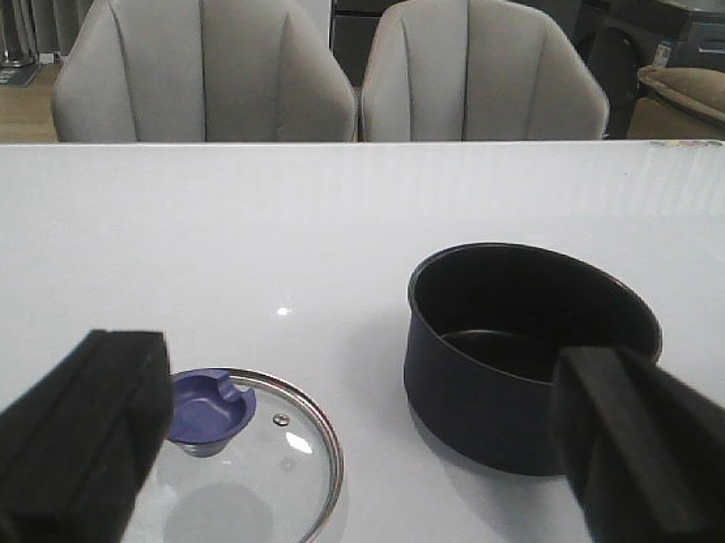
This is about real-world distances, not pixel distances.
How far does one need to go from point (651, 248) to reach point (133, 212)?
1.896 ft

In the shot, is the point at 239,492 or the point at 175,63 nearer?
the point at 239,492

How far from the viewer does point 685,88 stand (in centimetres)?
173.9

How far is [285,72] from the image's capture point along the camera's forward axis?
110.8 cm

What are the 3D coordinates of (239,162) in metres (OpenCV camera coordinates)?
(-0.162, -0.144, 0.838)

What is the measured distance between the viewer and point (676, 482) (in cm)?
7.8

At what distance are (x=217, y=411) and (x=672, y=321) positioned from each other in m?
0.430

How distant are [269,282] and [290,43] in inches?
25.26

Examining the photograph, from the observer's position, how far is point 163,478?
1.347 feet

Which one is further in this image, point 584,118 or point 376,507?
point 584,118

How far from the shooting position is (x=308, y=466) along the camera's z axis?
1.401ft

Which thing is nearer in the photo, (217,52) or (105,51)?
(105,51)

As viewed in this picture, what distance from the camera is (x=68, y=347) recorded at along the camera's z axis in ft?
1.660

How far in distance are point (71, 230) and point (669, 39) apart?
1821mm

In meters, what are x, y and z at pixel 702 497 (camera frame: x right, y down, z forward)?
(0.039, 0.026, 0.075)

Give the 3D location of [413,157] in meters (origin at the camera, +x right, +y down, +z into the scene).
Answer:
(0.073, -0.163, 0.906)

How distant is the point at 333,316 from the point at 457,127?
79.5cm

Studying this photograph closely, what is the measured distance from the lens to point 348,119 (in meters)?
1.094

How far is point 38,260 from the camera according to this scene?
604mm

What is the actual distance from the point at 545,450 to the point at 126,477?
1.198ft

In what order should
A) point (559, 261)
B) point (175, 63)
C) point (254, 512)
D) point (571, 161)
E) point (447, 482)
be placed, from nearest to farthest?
1. point (254, 512)
2. point (447, 482)
3. point (559, 261)
4. point (571, 161)
5. point (175, 63)

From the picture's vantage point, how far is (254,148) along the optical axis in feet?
2.905

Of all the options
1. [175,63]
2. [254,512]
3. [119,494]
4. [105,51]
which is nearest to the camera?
[119,494]
